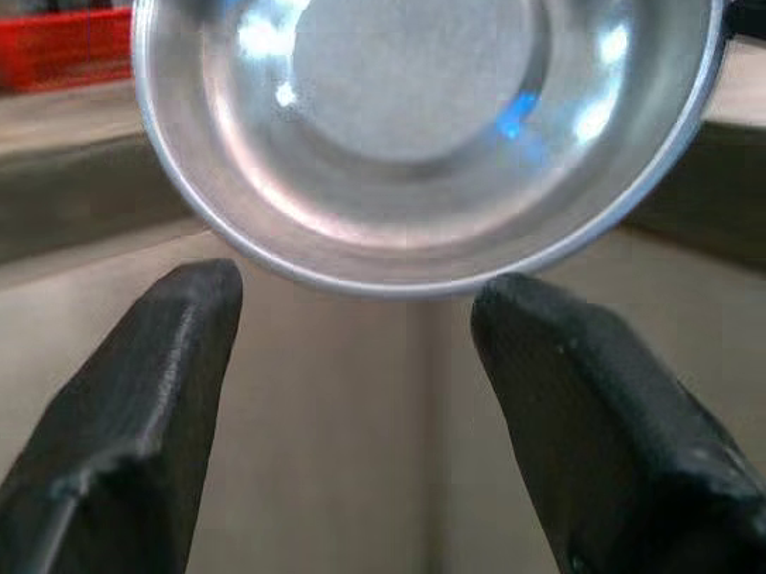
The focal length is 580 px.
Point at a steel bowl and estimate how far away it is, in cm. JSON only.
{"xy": [408, 95], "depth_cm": 20.7}
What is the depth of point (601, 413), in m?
0.065
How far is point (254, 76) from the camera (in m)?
0.217
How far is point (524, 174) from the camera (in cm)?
19.2
